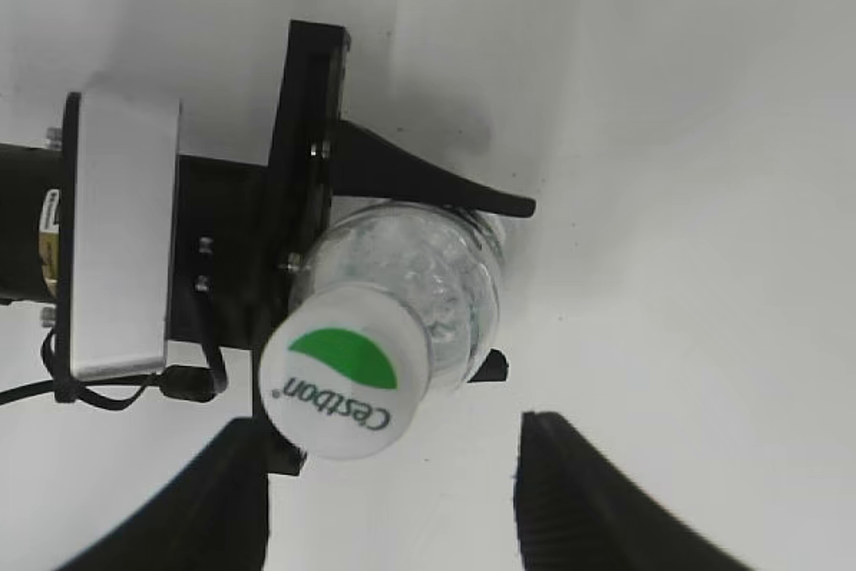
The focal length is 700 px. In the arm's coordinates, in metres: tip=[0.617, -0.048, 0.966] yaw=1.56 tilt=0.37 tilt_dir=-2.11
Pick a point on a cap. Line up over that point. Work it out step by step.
Cap: at (343, 370)
Where the gripper would land: (452, 384)
Error right in the image ≈ -0.010 m
Error up in the image ≈ 0.016 m
Image right, in the arm's axes = (cos(yaw), sin(yaw)) = (cos(1.56), sin(1.56)) = (0.011, 1.000)
Image up, in the arm's axes = (-sin(yaw), cos(yaw)) = (-1.000, 0.011)
Move = error right * image right + error up * image up = -0.010 * (0.011, 1.000) + 0.016 * (-1.000, 0.011) = (-0.016, -0.010) m
Goal = tip + move = (0.617, -0.048) + (-0.016, -0.010) = (0.601, -0.058) m
Length of the move = sqrt((-0.016)^2 + (-0.010)^2) = 0.019 m
Lined up already (within 0.02 m)? 0.019 < 0.02, so yes
